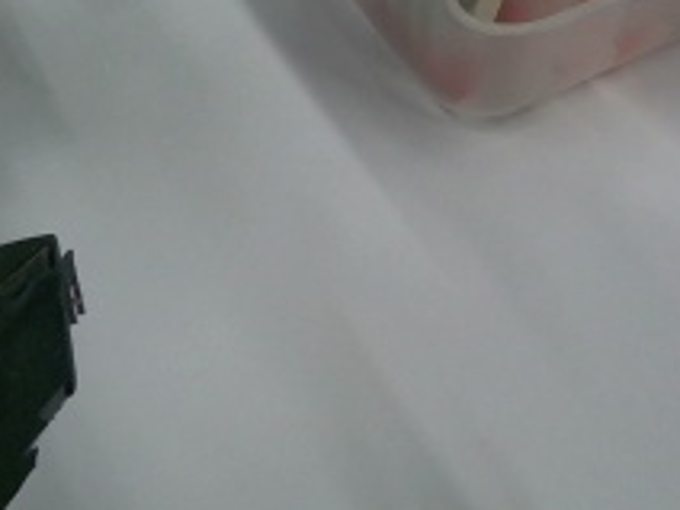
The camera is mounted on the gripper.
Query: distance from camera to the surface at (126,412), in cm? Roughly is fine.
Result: Roughly 19 cm from the viewpoint.
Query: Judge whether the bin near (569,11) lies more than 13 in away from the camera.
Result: nope
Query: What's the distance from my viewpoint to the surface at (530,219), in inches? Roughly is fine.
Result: Approximately 9 in.
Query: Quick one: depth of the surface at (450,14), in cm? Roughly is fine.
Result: Close to 19 cm.
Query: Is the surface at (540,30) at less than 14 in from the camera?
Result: yep
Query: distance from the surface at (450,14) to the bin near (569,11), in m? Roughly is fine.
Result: About 0.03 m apart.
